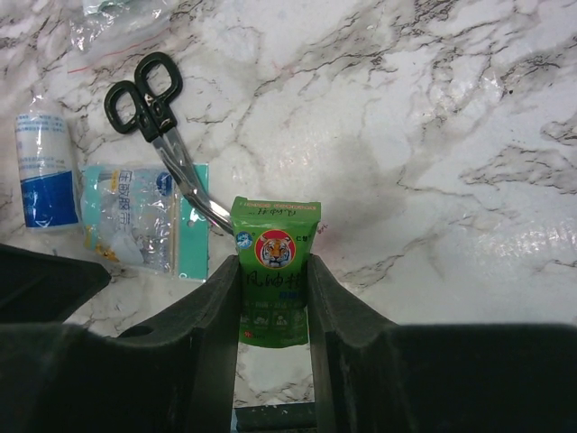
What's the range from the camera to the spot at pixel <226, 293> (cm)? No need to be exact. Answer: Roughly 10cm from the viewpoint.
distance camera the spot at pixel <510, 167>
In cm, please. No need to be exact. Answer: It's about 17cm away.
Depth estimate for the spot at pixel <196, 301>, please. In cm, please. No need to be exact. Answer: I'd say 10cm.
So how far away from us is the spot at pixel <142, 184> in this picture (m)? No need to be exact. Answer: The camera is 0.24m from the spot at pixel <142, 184>.
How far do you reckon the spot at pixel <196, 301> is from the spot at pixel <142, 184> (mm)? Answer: Just about 165mm.
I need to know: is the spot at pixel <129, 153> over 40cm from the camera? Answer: Nope.
